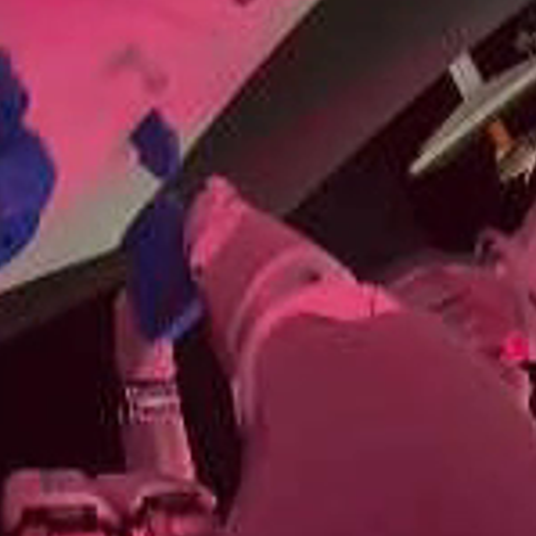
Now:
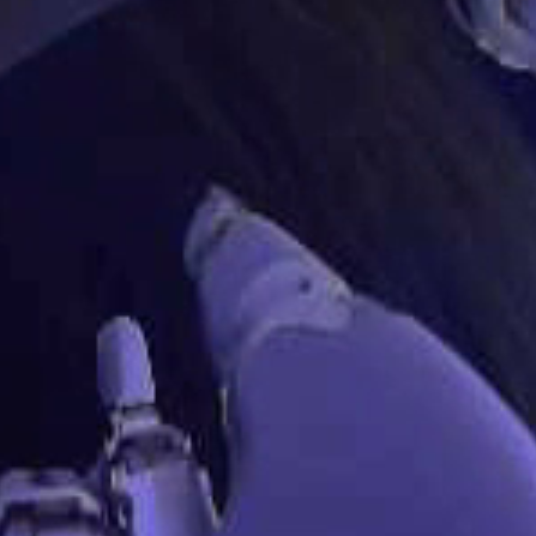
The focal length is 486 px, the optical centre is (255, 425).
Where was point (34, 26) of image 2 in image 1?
out of view
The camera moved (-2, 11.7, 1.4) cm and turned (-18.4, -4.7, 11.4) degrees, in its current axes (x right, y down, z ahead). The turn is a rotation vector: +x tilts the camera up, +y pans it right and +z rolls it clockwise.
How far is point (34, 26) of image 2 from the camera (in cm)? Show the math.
Same point in image 1: out of view, so can't triangulate
Estimated depth ≈ 29.3 cm
